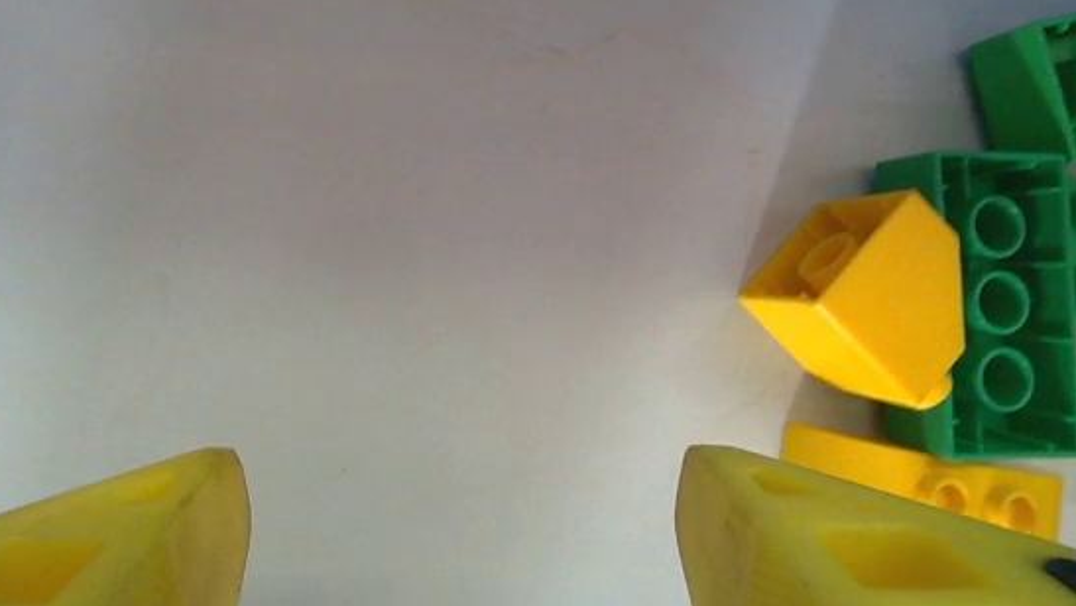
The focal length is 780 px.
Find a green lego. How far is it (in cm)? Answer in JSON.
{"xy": [1010, 406], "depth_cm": 15.8}
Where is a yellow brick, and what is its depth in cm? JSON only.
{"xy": [856, 294], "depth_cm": 14.6}
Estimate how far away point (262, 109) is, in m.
0.17
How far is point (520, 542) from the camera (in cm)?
16.5
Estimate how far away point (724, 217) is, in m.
0.18
